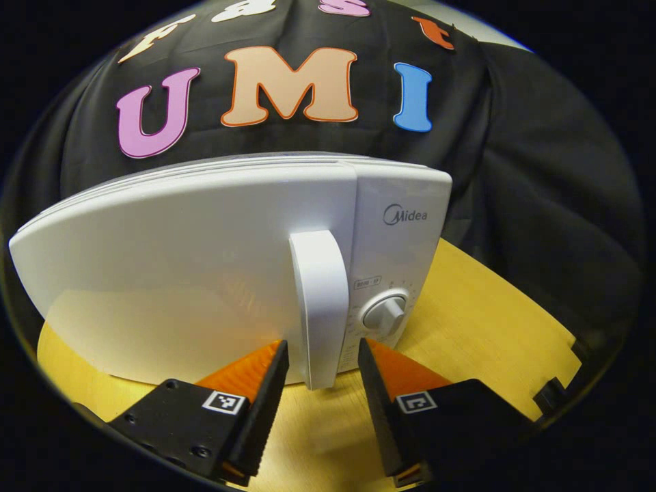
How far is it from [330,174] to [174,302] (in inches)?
4.58

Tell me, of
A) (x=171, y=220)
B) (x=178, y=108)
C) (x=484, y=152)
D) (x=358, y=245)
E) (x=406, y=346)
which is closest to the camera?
(x=171, y=220)

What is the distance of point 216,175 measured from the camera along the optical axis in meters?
0.080

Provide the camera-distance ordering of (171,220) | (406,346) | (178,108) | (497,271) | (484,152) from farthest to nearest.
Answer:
(497,271), (484,152), (178,108), (406,346), (171,220)

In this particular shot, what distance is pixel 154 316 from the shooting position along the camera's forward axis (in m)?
0.099

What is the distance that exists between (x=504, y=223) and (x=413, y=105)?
1.802ft

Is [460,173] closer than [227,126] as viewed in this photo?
No

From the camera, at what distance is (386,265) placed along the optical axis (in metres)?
0.129

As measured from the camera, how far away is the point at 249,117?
42.2 centimetres

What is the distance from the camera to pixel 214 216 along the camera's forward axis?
0.282 ft

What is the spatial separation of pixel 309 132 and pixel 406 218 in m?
0.480

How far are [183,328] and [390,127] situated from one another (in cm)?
65.5

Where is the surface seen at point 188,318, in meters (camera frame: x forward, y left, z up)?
(0.107, 0.086, -0.050)

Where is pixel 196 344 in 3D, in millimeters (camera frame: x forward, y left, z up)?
(119, 92, -78)

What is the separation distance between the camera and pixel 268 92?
1.285ft

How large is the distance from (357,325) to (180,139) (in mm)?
617

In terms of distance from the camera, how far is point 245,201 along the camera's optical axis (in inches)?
3.45

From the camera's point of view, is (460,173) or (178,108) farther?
(460,173)

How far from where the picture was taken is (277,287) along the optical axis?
11.4cm

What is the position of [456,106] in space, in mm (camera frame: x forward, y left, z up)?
(454, -402, 494)

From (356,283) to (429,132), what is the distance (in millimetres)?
648

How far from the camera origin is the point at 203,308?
108 mm

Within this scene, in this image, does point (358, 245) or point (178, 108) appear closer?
point (358, 245)
